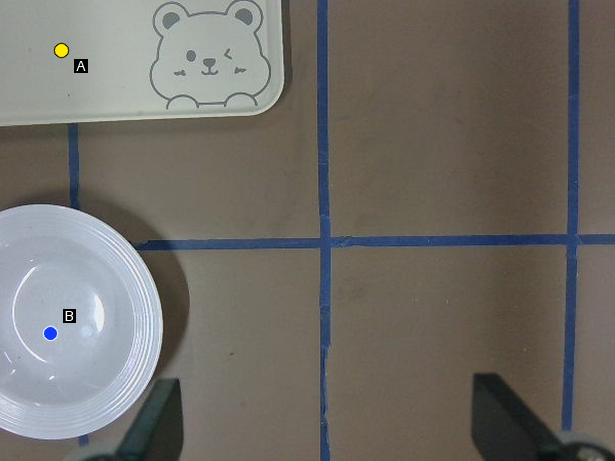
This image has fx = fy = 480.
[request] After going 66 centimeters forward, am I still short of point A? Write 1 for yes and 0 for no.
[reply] 0
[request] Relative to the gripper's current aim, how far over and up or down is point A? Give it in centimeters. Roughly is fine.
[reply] 23 centimeters left, 18 centimeters up
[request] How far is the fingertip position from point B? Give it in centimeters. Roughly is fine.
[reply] approx. 40 centimeters
